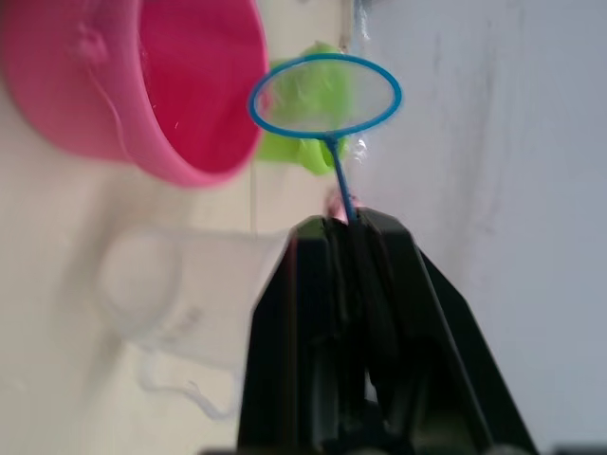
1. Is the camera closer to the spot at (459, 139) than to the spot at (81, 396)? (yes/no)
no
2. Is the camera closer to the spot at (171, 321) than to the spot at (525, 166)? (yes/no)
yes
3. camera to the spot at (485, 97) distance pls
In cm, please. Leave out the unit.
67.9
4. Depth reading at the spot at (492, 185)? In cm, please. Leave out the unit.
69.9
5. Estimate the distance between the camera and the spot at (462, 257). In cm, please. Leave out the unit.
73.7
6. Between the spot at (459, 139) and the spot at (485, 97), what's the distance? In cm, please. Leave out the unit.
8.6
